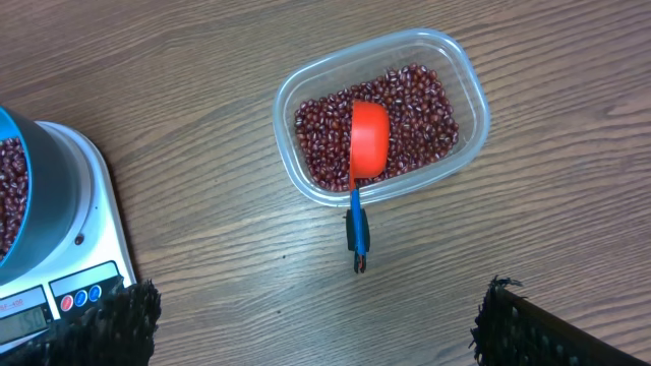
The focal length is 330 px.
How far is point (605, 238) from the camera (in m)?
0.298
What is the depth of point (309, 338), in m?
0.305
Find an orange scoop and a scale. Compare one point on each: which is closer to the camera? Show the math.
Orange scoop: pixel (369, 130), depth ≈ 25.0 cm
Scale: pixel (51, 295), depth ≈ 30.6 cm
Depths: 25.0 < 30.6
Closer to the camera: orange scoop
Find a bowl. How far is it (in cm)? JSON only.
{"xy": [351, 66], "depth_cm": 27.2}
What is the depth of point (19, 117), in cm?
25.3
